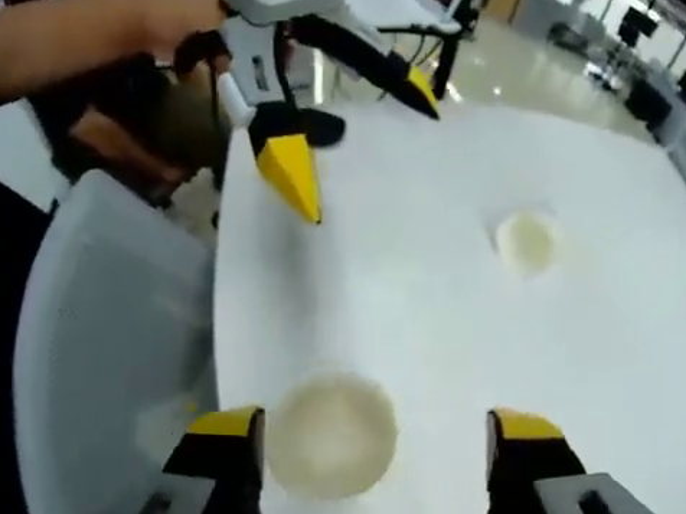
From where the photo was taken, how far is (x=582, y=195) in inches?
15.18

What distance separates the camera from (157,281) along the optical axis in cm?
27.1

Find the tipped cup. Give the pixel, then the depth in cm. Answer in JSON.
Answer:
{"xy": [528, 241], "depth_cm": 29.8}

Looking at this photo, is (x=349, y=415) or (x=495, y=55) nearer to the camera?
(x=349, y=415)

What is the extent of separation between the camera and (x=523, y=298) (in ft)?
0.97

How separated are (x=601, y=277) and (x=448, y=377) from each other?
27.9 cm

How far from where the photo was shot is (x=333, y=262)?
31.8 centimetres

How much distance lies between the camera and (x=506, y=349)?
0.879 feet

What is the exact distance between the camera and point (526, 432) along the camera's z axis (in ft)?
0.23

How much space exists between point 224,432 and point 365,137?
0.42m

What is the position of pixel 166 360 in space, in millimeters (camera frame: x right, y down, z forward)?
(-187, 103, 266)

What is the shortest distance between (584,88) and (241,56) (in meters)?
4.33

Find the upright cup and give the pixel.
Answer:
(332, 435)

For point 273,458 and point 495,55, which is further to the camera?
point 495,55

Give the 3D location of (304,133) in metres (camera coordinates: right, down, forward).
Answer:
(-0.023, -0.071, 0.164)

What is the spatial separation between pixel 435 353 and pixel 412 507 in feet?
0.50

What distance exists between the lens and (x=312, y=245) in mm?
329

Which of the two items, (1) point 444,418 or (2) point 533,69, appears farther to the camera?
(2) point 533,69

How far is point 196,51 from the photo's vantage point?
0.513 feet
